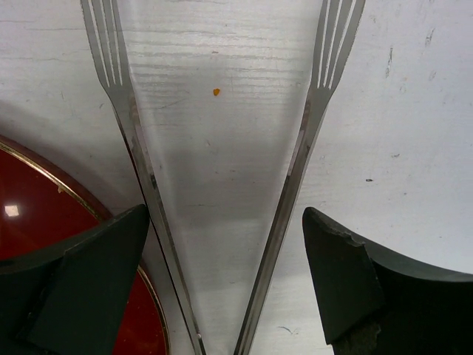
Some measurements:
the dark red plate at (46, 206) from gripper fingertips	10.0 centimetres.
